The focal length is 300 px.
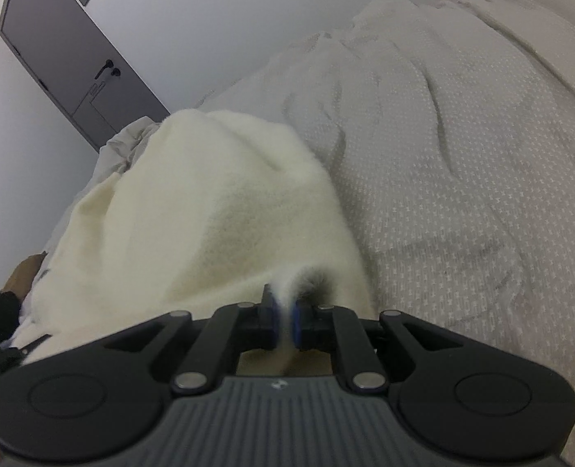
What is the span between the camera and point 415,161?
0.21 m

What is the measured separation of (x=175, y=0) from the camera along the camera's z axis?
0.94m

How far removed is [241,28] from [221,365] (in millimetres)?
1276

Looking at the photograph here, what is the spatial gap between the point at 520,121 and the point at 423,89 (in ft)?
0.37

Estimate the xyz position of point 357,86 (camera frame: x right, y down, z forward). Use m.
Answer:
(0.086, -0.178, 0.337)

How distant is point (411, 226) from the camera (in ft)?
0.58

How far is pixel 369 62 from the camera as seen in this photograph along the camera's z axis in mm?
354

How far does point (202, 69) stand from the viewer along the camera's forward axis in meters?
1.22

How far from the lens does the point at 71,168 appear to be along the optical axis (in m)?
1.77

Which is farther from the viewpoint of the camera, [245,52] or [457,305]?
[245,52]

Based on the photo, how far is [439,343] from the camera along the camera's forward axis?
74 mm

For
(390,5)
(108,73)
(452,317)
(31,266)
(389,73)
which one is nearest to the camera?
(452,317)

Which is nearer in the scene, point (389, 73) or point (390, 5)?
point (389, 73)

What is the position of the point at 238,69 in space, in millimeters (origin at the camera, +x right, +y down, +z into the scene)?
(-212, -709, 1178)

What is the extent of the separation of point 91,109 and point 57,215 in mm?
763

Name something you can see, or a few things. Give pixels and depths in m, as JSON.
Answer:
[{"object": "beige quilted bedspread", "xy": [460, 152], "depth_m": 0.190}, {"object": "grey door", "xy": [67, 61], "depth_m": 1.312}]

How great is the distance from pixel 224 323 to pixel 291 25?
1174 mm

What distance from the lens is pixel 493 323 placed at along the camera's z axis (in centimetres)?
11.7
